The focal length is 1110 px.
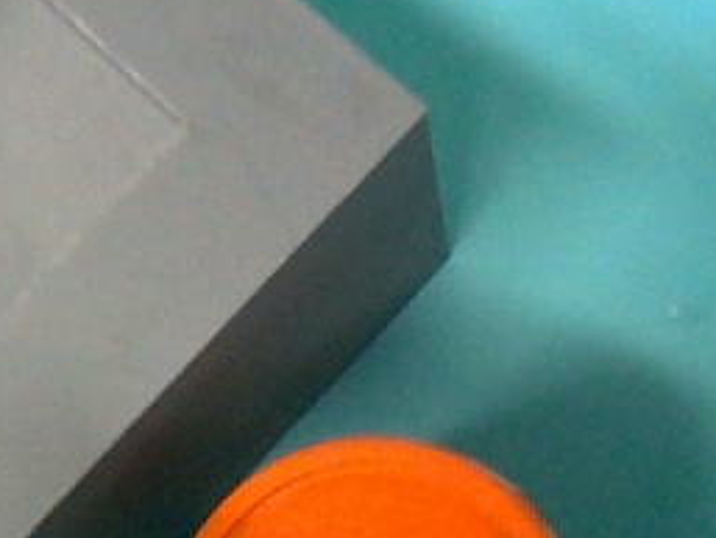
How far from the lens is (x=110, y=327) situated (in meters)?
0.124

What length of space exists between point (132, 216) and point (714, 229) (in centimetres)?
11.2

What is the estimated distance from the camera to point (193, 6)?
13.1 cm

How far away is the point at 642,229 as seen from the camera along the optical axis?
0.648 ft

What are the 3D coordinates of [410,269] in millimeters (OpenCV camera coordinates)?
(9, 0, 180)

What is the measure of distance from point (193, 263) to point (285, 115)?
0.064ft

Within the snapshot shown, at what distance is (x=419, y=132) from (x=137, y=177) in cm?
3.6

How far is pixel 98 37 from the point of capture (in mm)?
132

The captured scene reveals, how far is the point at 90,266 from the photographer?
12.6 cm

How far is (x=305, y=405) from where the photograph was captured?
192 mm

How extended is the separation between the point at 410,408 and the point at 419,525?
0.080 meters

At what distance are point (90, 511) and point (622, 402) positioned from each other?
0.098 m

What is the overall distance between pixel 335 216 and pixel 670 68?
0.100 metres

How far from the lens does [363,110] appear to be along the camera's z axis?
0.126m

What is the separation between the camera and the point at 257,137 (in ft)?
0.415

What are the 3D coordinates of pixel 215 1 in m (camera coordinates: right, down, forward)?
(-0.016, -0.031, 0.130)

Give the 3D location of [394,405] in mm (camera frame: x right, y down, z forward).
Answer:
(6, 24, 197)

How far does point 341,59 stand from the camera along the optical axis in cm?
12.7
